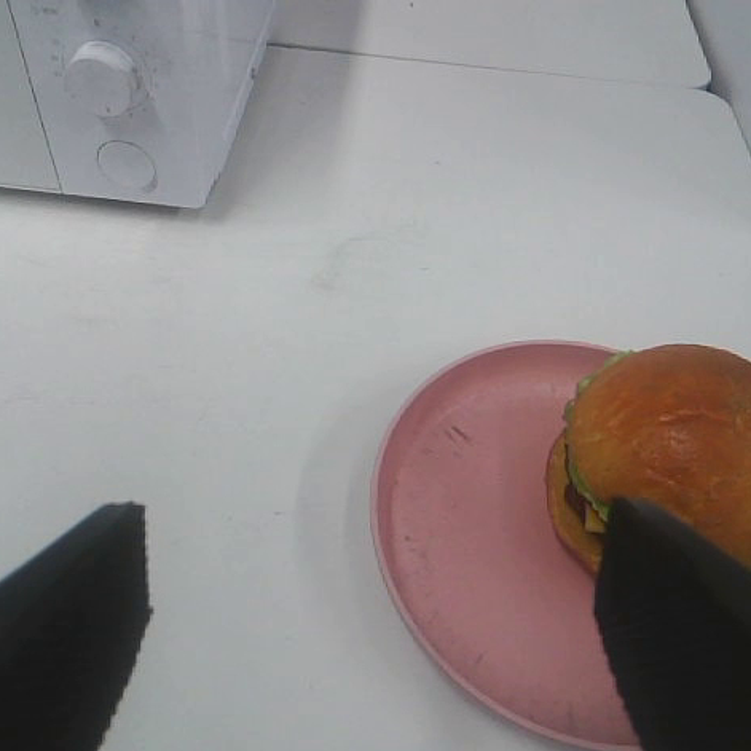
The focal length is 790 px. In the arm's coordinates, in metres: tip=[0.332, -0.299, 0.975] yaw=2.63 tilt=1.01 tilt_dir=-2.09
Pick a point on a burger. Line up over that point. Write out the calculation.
Burger: at (694, 450)
Where the gripper would land: below the picture
Error right in the picture: about 0.136 m
Error up in the picture: about 0.114 m
Picture right, in the arm's axes = (cos(yaw), sin(yaw)) = (cos(2.63), sin(2.63)) = (-0.872, 0.490)
Picture up, in the arm's axes = (-sin(yaw), cos(yaw)) = (-0.490, -0.872)
Move = error right * picture right + error up * picture up = 0.136 * (-0.872, 0.490) + 0.114 * (-0.490, -0.872) = (-0.174, -0.033) m
New position = tip + move = (0.332, -0.299) + (-0.174, -0.033) = (0.158, -0.332) m
Length of the move = sqrt((-0.174)^2 + (-0.033)^2) = 0.177 m
Lined up before moving (within 0.02 m)? 0.177 >= 0.02, so no
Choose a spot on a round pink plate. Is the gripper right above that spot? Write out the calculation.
Round pink plate: at (479, 541)
Where the gripper would land: below the picture
Error right in the picture: about 0.062 m
Error up in the picture: about 0.113 m
Picture right, in the arm's axes = (cos(yaw), sin(yaw)) = (cos(2.63), sin(2.63)) = (-0.872, 0.490)
Picture up, in the arm's axes = (-sin(yaw), cos(yaw)) = (-0.490, -0.872)
Move = error right * picture right + error up * picture up = 0.062 * (-0.872, 0.490) + 0.113 * (-0.490, -0.872) = (-0.109, -0.068) m
New position = tip + move = (0.332, -0.299) + (-0.109, -0.068) = (0.223, -0.367) m
Length of the move = sqrt((-0.109)^2 + (-0.068)^2) = 0.128 m
Lined up (within 0.02 m)? 0.128 >= 0.02, so no
